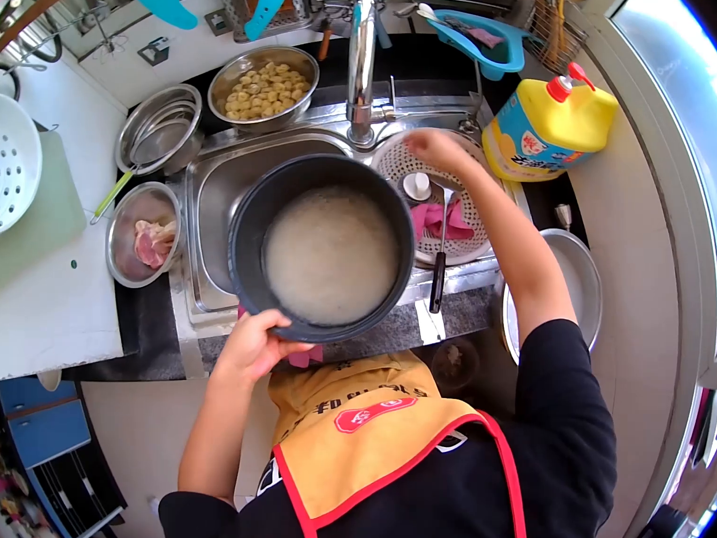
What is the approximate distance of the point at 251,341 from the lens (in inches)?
11.85

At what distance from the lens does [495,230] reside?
350mm

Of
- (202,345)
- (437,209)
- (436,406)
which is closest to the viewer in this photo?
(436,406)

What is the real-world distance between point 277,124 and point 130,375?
64.8cm

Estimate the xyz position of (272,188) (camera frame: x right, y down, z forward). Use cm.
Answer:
(-13.3, -12.8, 43.2)

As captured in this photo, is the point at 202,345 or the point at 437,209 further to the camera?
the point at 437,209

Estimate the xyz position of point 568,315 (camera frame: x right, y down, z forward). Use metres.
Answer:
(0.225, 0.046, 0.247)

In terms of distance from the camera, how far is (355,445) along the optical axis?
0.210 metres

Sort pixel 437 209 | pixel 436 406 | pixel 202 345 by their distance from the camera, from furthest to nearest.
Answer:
pixel 437 209 → pixel 202 345 → pixel 436 406

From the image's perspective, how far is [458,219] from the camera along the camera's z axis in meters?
0.623

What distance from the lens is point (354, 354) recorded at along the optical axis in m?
0.516

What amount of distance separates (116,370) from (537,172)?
1031mm

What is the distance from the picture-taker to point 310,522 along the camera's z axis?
143 millimetres

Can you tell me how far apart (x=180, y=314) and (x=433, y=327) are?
1.653 ft

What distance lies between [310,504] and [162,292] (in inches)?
20.93

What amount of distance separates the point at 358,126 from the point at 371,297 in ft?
1.137

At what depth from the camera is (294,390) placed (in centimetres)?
49.2

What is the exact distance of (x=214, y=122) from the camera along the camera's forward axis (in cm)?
63.3

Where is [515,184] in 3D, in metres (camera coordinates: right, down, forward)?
(0.374, -0.200, 0.595)

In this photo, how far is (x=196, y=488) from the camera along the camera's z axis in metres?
0.225

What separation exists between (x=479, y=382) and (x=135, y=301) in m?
1.297

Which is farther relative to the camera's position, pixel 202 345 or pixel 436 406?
pixel 202 345
